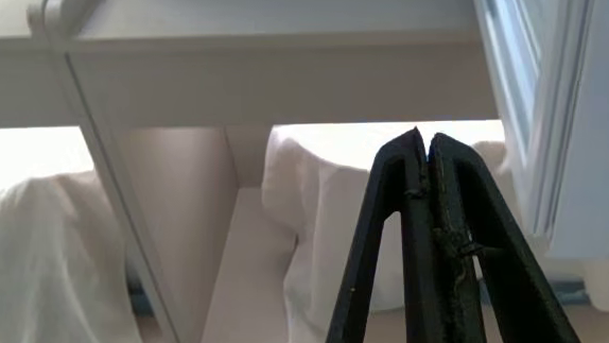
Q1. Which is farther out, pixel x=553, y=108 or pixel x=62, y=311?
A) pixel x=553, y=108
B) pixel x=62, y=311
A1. B

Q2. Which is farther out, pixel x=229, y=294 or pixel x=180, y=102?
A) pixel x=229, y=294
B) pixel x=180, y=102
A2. A

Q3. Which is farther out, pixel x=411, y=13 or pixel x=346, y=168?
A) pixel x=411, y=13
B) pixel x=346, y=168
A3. B

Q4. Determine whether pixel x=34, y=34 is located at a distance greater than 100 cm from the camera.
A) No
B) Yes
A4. A

